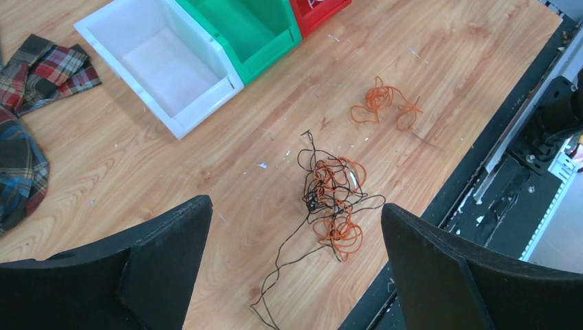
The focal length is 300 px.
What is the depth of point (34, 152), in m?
0.39
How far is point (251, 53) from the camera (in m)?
0.47
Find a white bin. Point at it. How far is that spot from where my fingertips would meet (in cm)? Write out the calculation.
Where the fingertips would meet: at (295, 205), depth: about 14.9 cm
White bin: at (159, 49), depth: about 45.5 cm
Ahead = object depth - fingertip depth = 45.5 - 14.9 = 30.6 cm
Right of the fingertips: about -21.2 cm
Down from the fingertips: about -20.1 cm
Total distance = sqrt(ahead^2 + right^2 + down^2) = sqrt(30.6^2 + (-21.2)^2 + (-20.1)^2) = 42.3 cm
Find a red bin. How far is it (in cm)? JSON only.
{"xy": [310, 16], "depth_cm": 45.4}
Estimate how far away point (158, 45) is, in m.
0.46
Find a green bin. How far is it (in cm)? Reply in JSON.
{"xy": [251, 25], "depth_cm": 48.4}
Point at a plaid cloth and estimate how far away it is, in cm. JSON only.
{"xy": [47, 72], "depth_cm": 41.1}
